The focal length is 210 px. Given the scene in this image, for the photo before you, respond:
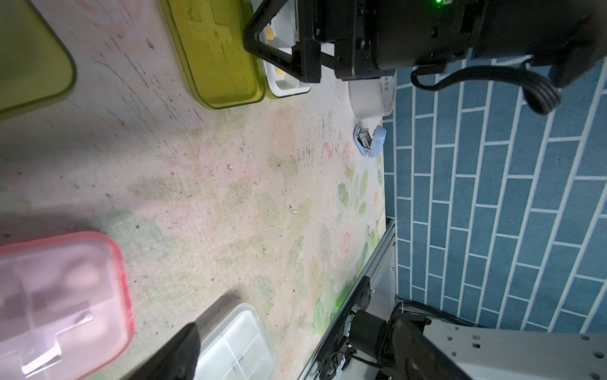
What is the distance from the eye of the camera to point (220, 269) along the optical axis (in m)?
0.188

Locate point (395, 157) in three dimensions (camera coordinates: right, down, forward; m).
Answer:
(0.249, -0.108, 0.537)

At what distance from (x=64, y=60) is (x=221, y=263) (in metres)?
0.148

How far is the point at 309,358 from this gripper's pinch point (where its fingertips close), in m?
0.290

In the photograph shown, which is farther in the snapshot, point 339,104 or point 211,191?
point 339,104

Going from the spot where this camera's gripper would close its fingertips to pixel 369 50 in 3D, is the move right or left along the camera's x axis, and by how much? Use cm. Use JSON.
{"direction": "right", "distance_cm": 4.2}

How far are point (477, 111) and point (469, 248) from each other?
299 millimetres

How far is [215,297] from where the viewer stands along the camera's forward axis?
7.35 inches

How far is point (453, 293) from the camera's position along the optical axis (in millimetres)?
593

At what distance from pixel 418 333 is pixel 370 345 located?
345mm

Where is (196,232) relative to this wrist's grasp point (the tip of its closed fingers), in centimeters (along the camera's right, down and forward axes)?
(-7.9, -2.9, 7.2)

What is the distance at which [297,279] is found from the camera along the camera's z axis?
0.279 m

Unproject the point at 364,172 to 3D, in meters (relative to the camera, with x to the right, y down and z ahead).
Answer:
(0.132, -0.056, 0.410)

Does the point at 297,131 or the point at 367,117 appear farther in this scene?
the point at 367,117

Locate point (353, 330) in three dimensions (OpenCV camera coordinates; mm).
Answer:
(105, 216, 387)

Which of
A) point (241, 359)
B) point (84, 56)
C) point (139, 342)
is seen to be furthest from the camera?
point (241, 359)

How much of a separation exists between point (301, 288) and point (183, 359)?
22.2 cm

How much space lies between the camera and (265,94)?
20.2 cm

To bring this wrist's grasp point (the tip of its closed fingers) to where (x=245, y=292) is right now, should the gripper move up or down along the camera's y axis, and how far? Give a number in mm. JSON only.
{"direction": "down", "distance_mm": 32}

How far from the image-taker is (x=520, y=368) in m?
0.220

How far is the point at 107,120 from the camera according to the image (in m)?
0.120

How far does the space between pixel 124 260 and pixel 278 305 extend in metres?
0.170

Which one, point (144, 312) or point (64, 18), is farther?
point (144, 312)

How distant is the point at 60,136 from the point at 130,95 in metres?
0.040

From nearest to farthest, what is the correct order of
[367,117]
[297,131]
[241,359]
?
[241,359] → [297,131] → [367,117]

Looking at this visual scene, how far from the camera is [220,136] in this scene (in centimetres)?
17.4

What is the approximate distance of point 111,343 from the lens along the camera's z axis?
11.6 cm
